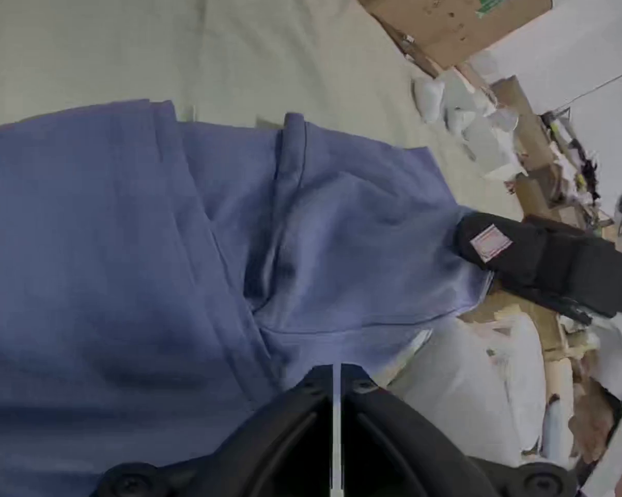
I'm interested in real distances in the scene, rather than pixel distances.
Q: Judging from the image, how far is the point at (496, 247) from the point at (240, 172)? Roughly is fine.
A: ~0.16 m
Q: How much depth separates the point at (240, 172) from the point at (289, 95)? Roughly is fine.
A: ~0.06 m
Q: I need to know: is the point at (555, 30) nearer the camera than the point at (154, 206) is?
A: no
